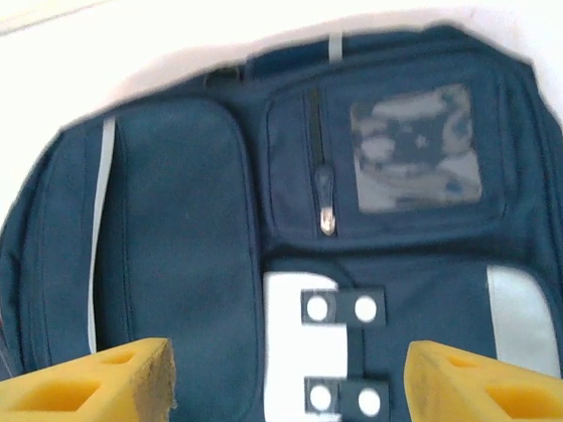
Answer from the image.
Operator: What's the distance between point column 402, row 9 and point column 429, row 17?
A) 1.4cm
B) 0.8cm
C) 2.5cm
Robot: C
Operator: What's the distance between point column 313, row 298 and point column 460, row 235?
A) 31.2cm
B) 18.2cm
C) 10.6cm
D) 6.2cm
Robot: C
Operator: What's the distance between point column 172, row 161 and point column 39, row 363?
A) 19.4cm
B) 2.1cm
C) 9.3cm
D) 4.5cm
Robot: A
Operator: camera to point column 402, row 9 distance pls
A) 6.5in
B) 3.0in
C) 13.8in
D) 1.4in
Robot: C
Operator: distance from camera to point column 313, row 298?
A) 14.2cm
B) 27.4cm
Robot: B
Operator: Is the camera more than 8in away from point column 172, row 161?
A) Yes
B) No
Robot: A
